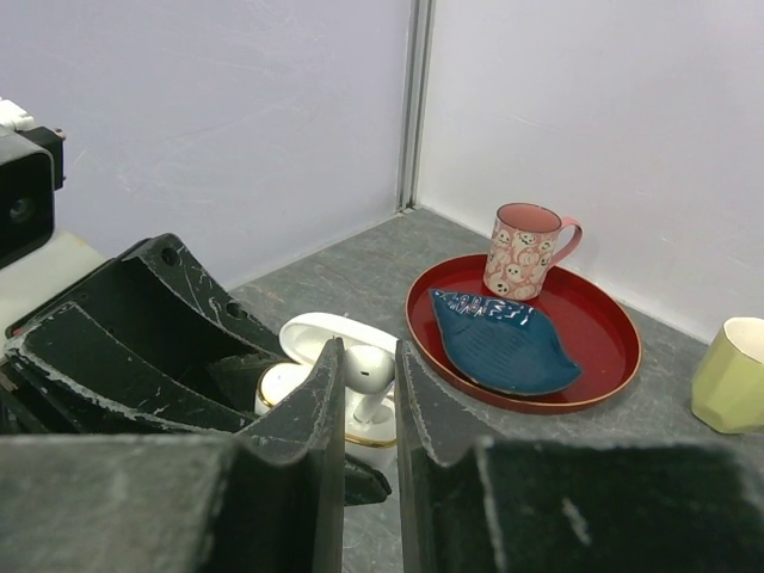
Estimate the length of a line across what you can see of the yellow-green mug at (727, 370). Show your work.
Real size ≈ 12.1 cm
Opposite edges: (727, 320), (727, 432)
Size in pixels = 432 − 320 = 112 px
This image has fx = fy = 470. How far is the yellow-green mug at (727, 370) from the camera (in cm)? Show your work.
Distance = focal length × real size ÷ size in pixels = 470 × 12.1 ÷ 112 = 50.8 cm
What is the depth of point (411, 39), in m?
0.788
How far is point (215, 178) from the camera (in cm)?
66.1
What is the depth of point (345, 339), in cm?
16.6
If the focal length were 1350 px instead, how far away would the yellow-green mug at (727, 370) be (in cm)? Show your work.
Distance = focal length × real size ÷ size in pixels = 1350 × 12.1 ÷ 112 = 145.8 cm
